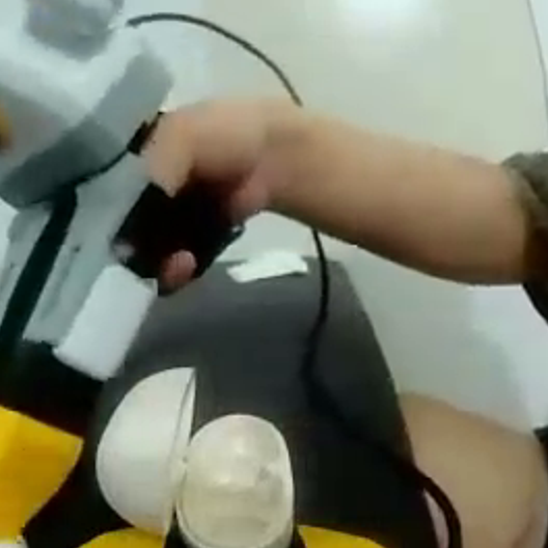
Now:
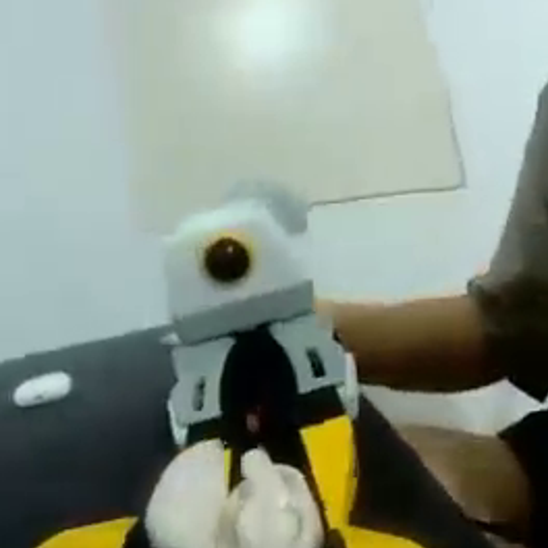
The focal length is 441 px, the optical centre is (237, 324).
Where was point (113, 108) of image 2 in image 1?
[205, 45]
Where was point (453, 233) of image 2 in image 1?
hidden
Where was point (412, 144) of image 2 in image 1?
[505, 119]
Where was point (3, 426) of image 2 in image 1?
hidden
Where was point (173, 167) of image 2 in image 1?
hidden
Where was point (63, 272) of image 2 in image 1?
hidden
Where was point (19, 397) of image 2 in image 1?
hidden
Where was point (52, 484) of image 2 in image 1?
hidden
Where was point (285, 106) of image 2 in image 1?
[379, 62]
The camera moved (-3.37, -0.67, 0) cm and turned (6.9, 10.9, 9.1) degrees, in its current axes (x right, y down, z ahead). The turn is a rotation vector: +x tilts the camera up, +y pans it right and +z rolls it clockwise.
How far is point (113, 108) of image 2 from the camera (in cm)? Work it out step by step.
Same point in image 1: (205, 45)
Lens distortion: too large to triangulate
Depth by eye ~ 63.2 cm
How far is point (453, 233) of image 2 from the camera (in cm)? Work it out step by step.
Same point in image 1: hidden, so can't triangulate
Depth by eye ~ 74.1 cm
